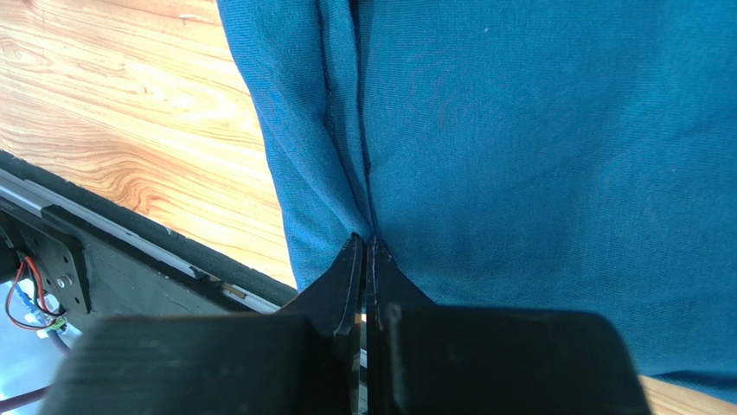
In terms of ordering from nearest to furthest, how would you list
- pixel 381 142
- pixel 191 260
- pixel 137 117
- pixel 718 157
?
pixel 718 157 → pixel 381 142 → pixel 137 117 → pixel 191 260

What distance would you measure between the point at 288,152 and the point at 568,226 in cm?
9.4

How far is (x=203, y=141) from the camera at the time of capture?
182 millimetres

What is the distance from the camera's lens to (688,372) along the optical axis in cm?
10.6

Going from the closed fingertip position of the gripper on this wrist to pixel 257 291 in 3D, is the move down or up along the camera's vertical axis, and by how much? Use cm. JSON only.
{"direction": "down", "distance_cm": 3.7}

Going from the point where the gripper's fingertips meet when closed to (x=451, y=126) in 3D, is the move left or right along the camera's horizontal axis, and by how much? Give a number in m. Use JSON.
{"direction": "right", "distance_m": 0.029}

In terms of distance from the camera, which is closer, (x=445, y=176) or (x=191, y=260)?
(x=445, y=176)

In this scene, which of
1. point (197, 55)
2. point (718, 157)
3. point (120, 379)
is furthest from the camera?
point (197, 55)

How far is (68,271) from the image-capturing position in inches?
11.25

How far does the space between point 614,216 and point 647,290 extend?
2.3 centimetres

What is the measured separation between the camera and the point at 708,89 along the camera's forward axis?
84 millimetres

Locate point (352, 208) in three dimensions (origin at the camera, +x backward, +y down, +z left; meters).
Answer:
(-0.140, 0.001, 0.004)

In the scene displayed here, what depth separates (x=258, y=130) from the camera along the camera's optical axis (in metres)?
0.163

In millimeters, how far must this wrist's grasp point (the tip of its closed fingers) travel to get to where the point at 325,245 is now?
15

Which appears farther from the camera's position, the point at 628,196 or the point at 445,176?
the point at 445,176

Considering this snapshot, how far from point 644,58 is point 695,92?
0.013m

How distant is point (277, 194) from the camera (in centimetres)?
15.9

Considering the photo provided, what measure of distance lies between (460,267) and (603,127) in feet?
0.208

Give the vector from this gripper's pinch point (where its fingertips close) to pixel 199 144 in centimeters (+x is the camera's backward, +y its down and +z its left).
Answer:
(-3.4, -4.7, 8.1)

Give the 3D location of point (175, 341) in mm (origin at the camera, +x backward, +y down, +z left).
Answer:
(-33, 12, 17)

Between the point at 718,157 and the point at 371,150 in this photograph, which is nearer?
the point at 718,157

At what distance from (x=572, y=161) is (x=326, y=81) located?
0.082 m

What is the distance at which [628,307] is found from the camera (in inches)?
4.21

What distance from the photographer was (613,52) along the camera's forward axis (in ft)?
0.300

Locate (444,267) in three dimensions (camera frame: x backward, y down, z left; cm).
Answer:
(-13.8, 2.3, -3.0)

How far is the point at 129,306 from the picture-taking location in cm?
27.6

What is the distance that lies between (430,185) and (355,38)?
0.183 feet
